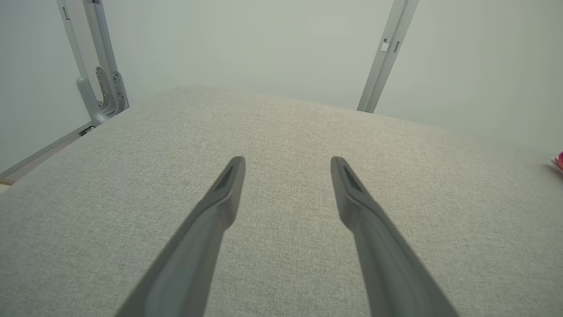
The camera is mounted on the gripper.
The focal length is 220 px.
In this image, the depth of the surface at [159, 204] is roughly 21.6 centimeters.
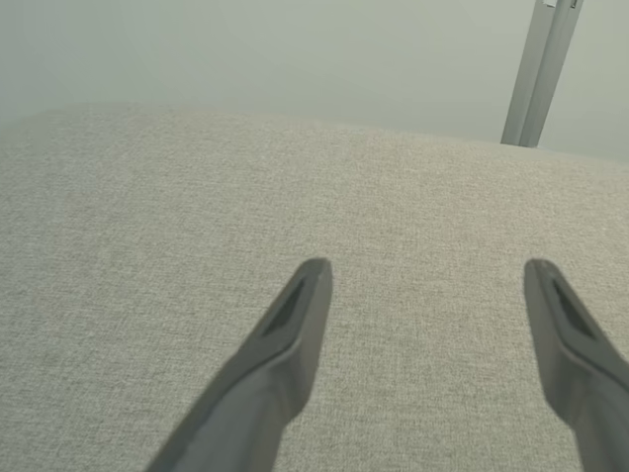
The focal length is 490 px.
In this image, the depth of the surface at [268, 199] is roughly 33.0 centimeters.
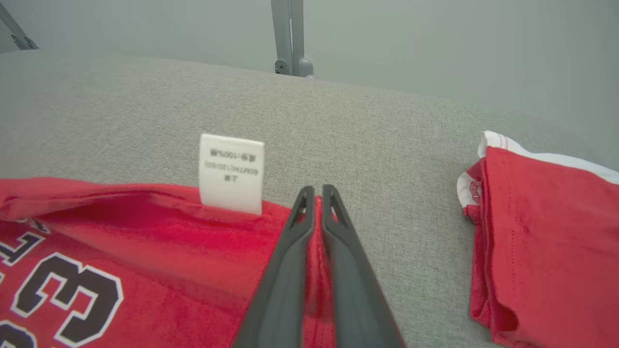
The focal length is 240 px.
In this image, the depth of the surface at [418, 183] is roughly 20.8 centimeters.
